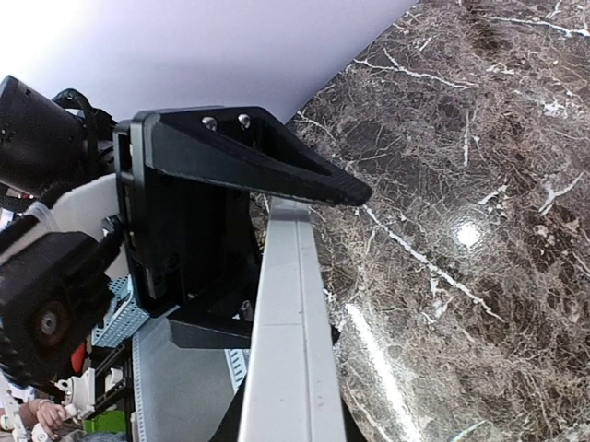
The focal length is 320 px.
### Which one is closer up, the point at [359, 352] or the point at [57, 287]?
the point at [57, 287]

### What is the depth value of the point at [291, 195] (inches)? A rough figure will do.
4 inches

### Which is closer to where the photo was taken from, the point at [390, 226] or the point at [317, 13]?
the point at [390, 226]

